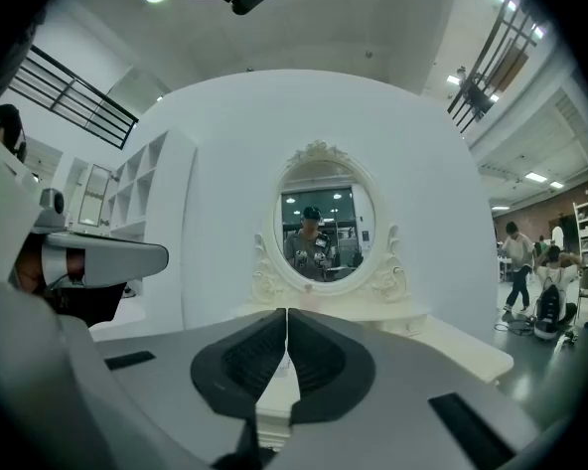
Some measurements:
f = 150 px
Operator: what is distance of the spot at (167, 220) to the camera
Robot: 73.7 centimeters
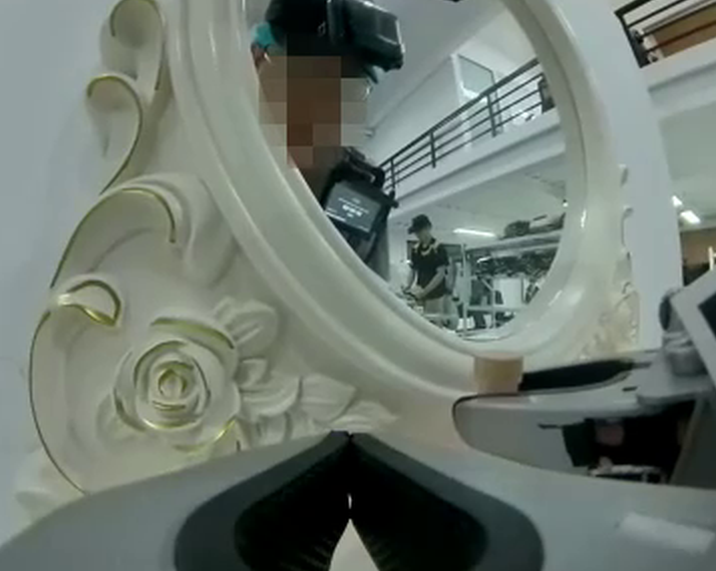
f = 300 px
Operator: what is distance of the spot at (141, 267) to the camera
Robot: 14.2 centimeters
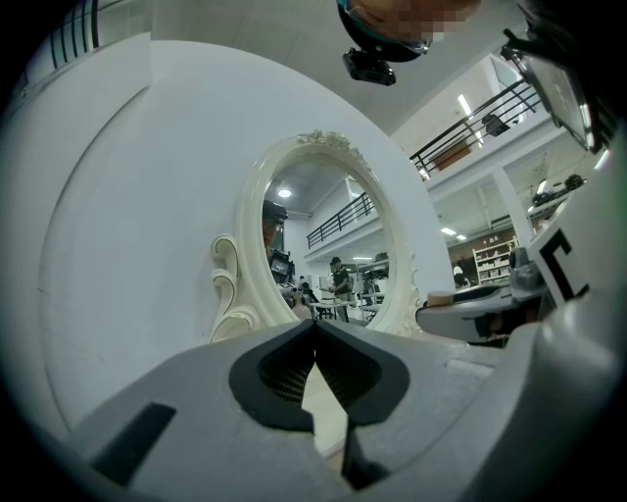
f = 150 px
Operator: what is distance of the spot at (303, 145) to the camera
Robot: 35.0 centimeters
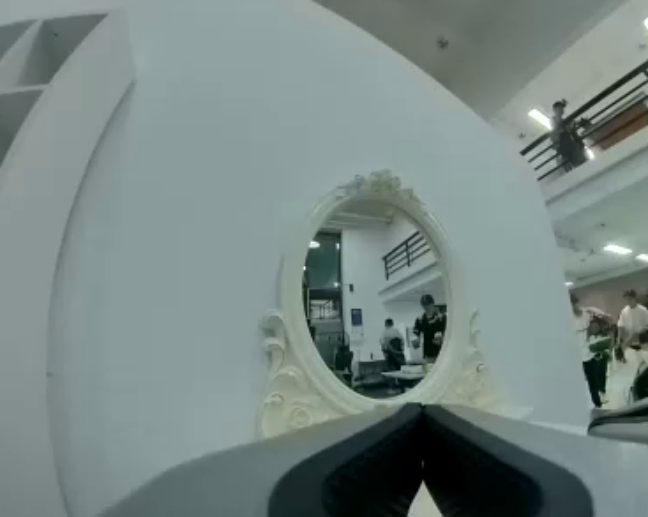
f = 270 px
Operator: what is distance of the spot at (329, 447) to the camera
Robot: 7.2 centimeters
